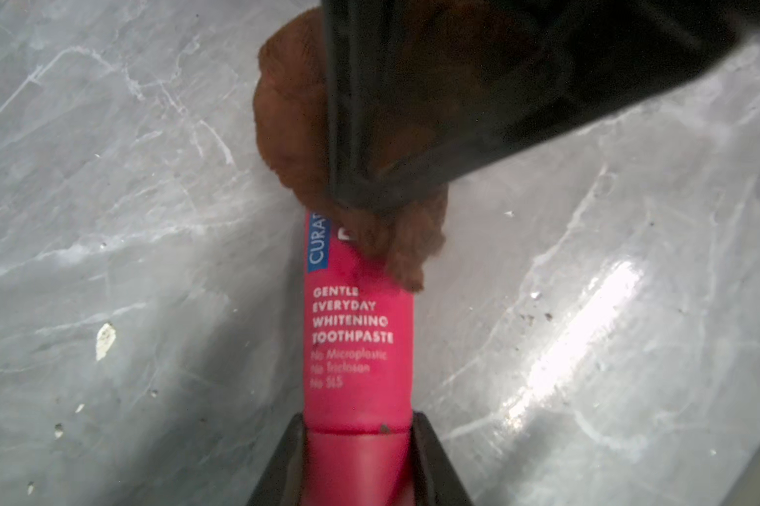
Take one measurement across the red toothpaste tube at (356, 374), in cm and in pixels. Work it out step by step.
Real span ≈ 3.1 cm
Endpoints: (303, 374), (411, 374)
Apparent span = 411 - 303 = 108 px
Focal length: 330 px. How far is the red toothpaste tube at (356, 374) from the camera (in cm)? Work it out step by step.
Distance from the camera = focal length · real span / apparent span = 330 · 3.1 / 108 = 9.5 cm
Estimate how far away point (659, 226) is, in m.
0.114
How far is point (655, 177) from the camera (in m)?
0.118
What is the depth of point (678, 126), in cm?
12.0
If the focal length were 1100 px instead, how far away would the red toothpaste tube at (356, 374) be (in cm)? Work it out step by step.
Distance from the camera = focal length · real span / apparent span = 1100 · 3.1 / 108 = 31.6 cm
